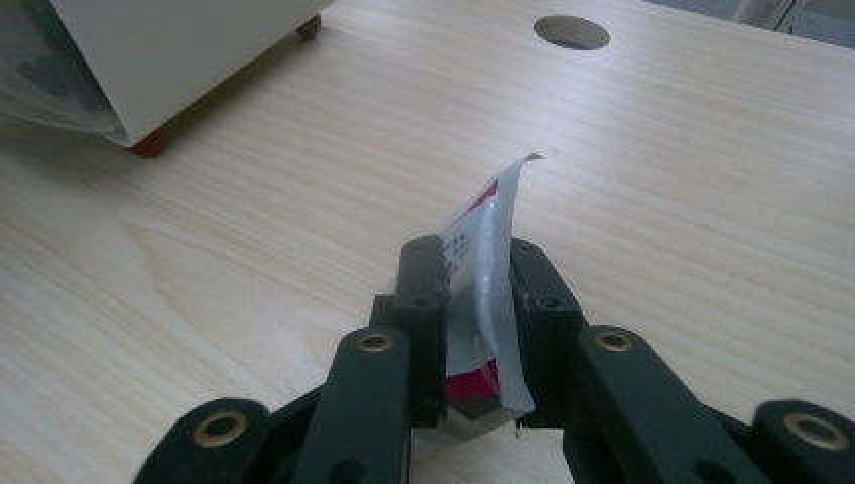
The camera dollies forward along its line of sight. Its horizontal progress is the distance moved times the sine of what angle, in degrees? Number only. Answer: 38
